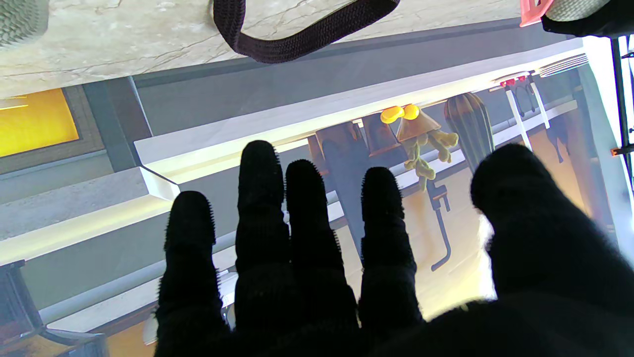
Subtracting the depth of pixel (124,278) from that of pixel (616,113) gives 0.45 m.
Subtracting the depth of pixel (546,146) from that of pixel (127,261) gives -0.38 m.
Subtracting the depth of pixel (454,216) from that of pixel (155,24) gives -0.32 m.
